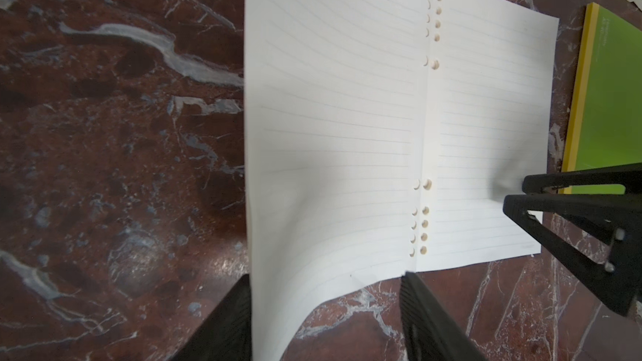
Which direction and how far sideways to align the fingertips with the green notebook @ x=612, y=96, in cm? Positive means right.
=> +31.0
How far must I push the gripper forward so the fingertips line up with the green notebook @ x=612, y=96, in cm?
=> 20.2
